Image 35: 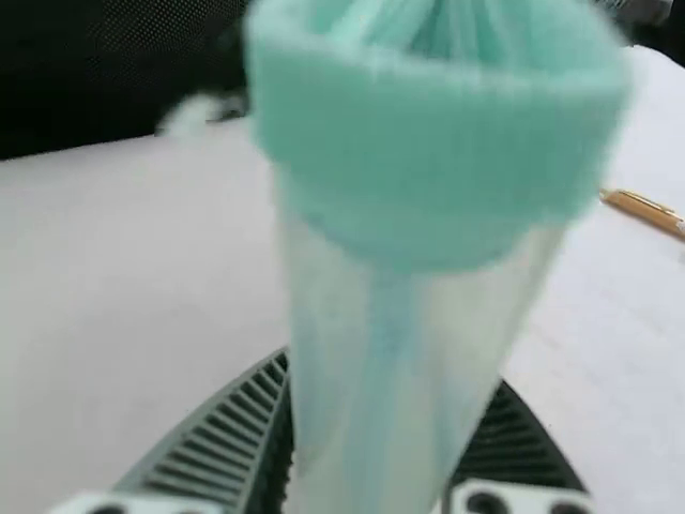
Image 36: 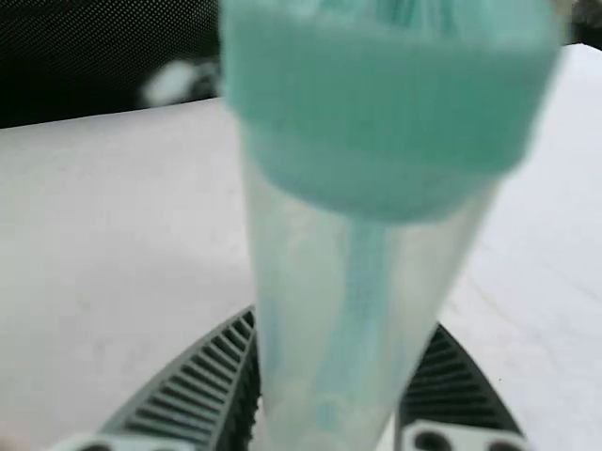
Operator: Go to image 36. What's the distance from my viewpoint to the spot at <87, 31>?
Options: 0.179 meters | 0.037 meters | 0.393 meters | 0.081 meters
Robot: 0.393 meters
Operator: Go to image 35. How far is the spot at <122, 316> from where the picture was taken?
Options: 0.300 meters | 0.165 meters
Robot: 0.300 meters
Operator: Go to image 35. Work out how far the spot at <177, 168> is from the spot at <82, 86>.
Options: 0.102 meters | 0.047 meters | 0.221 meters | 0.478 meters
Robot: 0.102 meters
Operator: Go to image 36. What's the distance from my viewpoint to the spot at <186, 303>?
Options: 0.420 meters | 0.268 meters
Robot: 0.268 meters
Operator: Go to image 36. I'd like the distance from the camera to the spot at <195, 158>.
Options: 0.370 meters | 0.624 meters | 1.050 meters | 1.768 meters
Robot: 0.370 meters
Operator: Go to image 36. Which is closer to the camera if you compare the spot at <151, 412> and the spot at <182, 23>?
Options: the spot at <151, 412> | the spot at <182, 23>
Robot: the spot at <151, 412>
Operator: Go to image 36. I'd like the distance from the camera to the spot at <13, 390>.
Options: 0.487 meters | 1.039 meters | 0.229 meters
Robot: 0.229 meters
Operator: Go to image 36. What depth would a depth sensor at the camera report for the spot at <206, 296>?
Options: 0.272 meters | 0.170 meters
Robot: 0.272 meters
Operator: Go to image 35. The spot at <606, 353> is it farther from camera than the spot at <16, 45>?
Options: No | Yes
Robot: No
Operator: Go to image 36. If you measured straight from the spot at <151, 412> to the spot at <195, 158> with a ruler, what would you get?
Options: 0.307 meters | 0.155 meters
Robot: 0.307 meters
